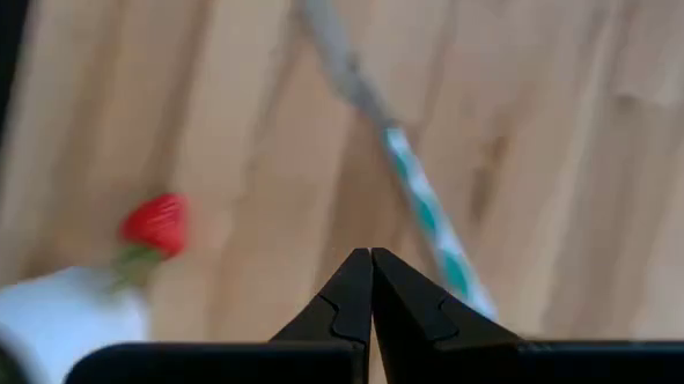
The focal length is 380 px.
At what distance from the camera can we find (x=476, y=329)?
0.198 feet

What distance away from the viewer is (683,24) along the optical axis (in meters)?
0.209

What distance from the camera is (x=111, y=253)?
0.688ft

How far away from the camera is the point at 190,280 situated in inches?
8.30

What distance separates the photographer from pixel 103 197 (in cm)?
20.9

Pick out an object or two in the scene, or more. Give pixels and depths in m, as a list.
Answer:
- small red toy strawberry (155, 223): 0.184 m

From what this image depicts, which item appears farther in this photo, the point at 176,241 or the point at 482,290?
the point at 482,290

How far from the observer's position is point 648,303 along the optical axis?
0.214 metres

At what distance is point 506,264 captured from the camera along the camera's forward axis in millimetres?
213

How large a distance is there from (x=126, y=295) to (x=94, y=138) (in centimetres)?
9.0

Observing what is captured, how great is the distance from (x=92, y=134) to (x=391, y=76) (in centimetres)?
17.1

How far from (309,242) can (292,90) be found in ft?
0.279

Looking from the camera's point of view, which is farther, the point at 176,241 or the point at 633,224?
the point at 633,224

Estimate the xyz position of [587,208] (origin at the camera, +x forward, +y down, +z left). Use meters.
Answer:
(0.212, 0.010, -0.139)

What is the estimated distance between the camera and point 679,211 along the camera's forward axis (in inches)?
8.38

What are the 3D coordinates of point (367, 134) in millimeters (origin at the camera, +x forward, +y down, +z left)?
(209, -32, -14)

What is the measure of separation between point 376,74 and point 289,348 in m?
0.193
